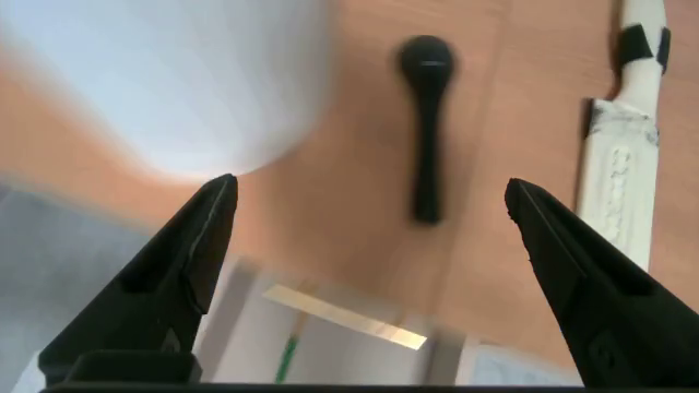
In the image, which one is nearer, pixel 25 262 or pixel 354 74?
pixel 354 74

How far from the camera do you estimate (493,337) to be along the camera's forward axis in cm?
19.5

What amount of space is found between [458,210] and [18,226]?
1227 mm

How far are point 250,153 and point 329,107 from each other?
61 millimetres

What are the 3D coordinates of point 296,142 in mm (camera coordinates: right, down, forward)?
(-33, -34, 232)

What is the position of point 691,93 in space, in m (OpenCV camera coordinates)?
(0.257, -0.076, 0.262)

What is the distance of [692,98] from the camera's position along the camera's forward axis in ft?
0.86

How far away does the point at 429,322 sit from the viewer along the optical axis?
199 millimetres

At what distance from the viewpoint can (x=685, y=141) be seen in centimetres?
24.8

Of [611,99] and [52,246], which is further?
[52,246]

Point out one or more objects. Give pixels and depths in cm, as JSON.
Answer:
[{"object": "white utensil", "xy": [617, 186], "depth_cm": 23.1}]

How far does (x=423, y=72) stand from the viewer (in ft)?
0.82

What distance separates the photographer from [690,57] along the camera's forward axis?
27.4cm

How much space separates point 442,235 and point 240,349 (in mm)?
486

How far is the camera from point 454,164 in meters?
0.23

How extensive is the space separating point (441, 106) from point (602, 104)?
11.5cm

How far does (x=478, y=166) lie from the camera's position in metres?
0.23
